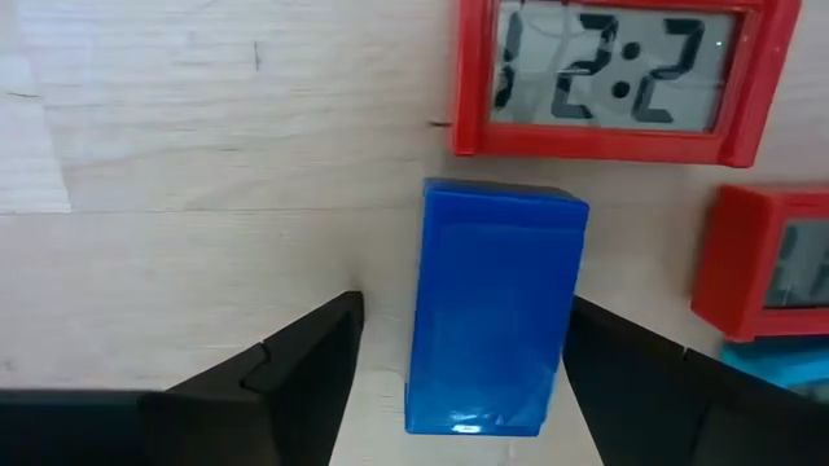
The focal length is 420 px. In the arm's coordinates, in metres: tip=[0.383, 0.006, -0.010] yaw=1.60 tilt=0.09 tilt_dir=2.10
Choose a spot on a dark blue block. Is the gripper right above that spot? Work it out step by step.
Dark blue block: at (501, 231)
Spot straight below the gripper: (457, 310)
Gap right in the picture ≈ 0.004 m
Gap up in the picture ≈ 0.028 m
Picture right, in the arm's axes = (cos(yaw), sin(yaw)) = (cos(1.60), sin(1.60)) = (-0.029, 1.000)
Picture up, in the arm's axes = (-sin(yaw), cos(yaw)) = (-1.000, -0.029)
Move = gap right × picture right + gap up × picture up = 0.004 × (-0.029, 1.000) + 0.028 × (-1.000, -0.029) = (-0.028, 0.003) m
Goal = tip + move = (0.383, 0.006) + (-0.028, 0.003) = (0.355, 0.009) m
Distance to move = √((-0.028)² + 0.003²) = 0.028 m
Lined up (within 0.02 m)? 0.028 ≥ 0.02, so no
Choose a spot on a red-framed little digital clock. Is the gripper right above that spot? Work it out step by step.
Red-framed little digital clock: at (623, 79)
Spot straight below the gripper: (457, 310)
Gap right in the picture ≈ 0.029 m
Gap up in the picture ≈ 0.056 m
Picture right, in the arm's axes = (cos(yaw), sin(yaw)) = (cos(1.60), sin(1.60)) = (-0.029, 1.000)
Picture up, in the arm's axes = (-sin(yaw), cos(yaw)) = (-1.000, -0.029)
Move = gap right × picture right + gap up × picture up = 0.029 × (-0.029, 1.000) + 0.056 × (-1.000, -0.029) = (-0.057, 0.027) m
Goal = tip + move = (0.383, 0.006) + (-0.057, 0.027) = (0.326, 0.033) m
Distance to move = √((-0.057)² + 0.027²) = 0.063 m
Lined up (within 0.02 m)? 0.063 ≥ 0.02, so no
